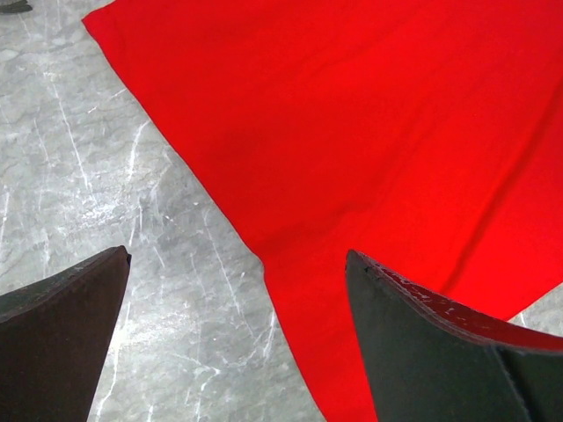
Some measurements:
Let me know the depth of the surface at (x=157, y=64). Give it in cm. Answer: 30 centimeters
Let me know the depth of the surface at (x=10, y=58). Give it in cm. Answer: 27 centimeters
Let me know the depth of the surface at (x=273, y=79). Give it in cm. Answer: 33 centimeters
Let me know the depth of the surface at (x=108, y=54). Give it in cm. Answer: 29 centimeters
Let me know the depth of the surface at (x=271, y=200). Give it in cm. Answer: 34 centimeters
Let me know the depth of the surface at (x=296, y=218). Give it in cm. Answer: 35 centimeters
